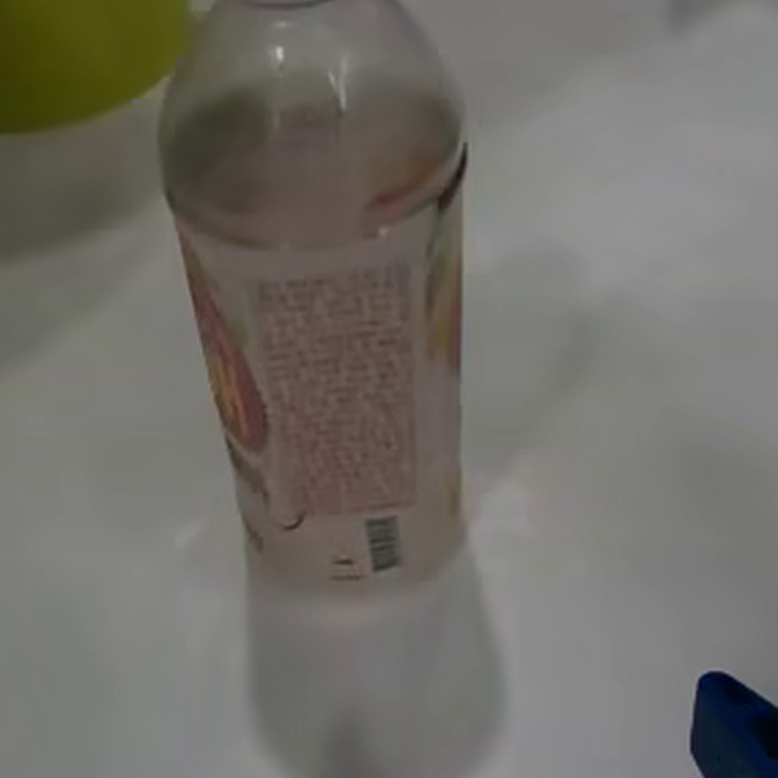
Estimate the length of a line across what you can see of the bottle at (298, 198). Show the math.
Real size ≈ 6.3 cm
Edge pixels: (168, 198), (461, 198)
Size in pixels = 461 - 168 = 293 px
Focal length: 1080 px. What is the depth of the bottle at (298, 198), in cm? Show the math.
Distance from the camera = focal length · real size / size in pixels = 1080 · 6.3 / 293 = 23.2 cm
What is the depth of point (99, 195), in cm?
47.0
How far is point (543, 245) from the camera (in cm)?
41.9
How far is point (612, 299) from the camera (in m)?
0.396
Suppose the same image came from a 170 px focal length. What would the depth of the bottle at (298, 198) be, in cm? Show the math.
Distance from the camera = focal length · real size / size in pixels = 170 · 6.3 / 293 = 3.7 cm
